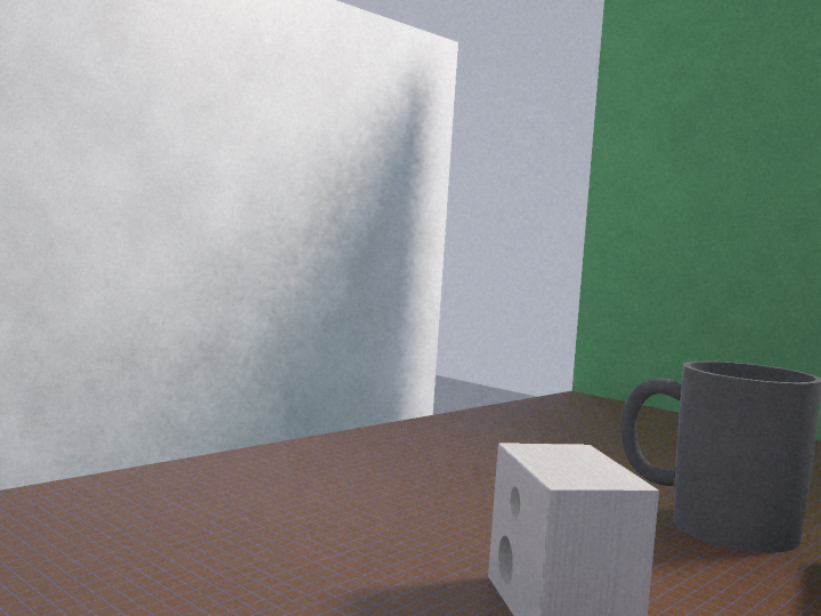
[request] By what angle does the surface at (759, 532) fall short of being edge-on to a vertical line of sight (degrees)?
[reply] 3
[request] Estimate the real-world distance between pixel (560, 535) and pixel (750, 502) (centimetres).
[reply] 18
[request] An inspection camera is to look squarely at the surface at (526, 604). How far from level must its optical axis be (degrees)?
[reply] 0
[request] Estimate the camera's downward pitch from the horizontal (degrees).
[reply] 5
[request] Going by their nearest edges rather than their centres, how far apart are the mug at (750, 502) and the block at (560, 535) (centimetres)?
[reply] 10
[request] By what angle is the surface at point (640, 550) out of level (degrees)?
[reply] 90
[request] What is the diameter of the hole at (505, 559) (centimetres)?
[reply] 2
